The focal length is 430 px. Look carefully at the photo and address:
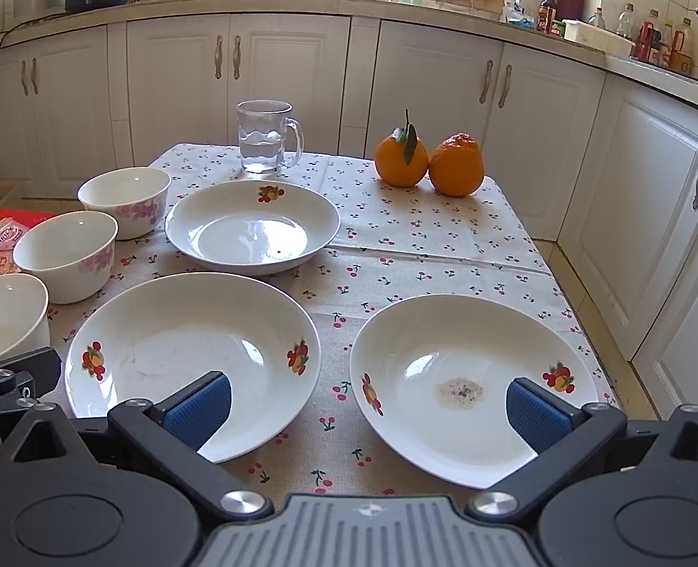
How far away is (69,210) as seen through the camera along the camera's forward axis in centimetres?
147.3

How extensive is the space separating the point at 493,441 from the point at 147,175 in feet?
1.50

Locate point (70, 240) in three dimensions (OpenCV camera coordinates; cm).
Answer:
(-28.1, -4.2, 36.5)

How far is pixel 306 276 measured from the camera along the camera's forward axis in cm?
40.8

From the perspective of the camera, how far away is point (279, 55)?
116.2cm

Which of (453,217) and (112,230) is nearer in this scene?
(112,230)

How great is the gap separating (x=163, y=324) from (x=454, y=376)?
23.1cm

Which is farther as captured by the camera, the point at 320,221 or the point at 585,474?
the point at 320,221

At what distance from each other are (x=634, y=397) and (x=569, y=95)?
0.94 meters

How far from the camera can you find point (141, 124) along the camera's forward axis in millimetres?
1294

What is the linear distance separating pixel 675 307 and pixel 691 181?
30.3 centimetres

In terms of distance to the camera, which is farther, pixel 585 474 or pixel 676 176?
pixel 676 176

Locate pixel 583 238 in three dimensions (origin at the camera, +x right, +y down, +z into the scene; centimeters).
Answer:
(78.5, -15.1, 128.6)

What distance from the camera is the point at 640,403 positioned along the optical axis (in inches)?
35.10

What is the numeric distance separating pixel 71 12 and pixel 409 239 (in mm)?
1486

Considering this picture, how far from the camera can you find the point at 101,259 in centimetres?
33.0

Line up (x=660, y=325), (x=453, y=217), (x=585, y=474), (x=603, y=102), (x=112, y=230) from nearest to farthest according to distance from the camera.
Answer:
(x=585, y=474) < (x=112, y=230) < (x=453, y=217) < (x=660, y=325) < (x=603, y=102)

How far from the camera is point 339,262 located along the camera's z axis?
0.43 metres

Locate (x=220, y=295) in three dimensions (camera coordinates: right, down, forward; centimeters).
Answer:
(-10.4, 0.9, 33.9)

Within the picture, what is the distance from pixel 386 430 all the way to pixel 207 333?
16.3cm

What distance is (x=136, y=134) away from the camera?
1313 millimetres

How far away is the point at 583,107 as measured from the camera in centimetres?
117.4

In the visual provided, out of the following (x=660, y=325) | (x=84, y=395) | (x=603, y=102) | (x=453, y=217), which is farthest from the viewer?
(x=603, y=102)
